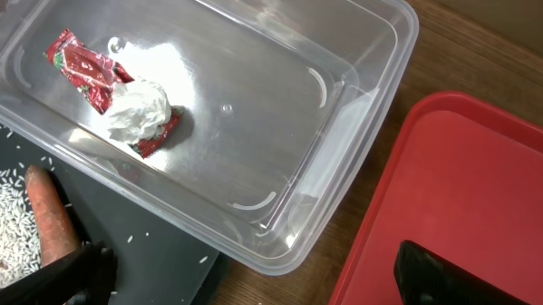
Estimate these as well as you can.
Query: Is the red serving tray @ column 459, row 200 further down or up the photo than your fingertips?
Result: The red serving tray @ column 459, row 200 is further up in the photo.
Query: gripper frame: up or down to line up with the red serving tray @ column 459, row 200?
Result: Move the gripper down.
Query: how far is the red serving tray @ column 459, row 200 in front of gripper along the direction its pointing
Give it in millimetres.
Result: Around 152 millimeters forward.
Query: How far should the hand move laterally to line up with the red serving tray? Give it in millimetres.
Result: Approximately 189 millimeters to the right.
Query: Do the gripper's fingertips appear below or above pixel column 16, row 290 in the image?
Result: The gripper's fingertips appear above pixel column 16, row 290 in the image.
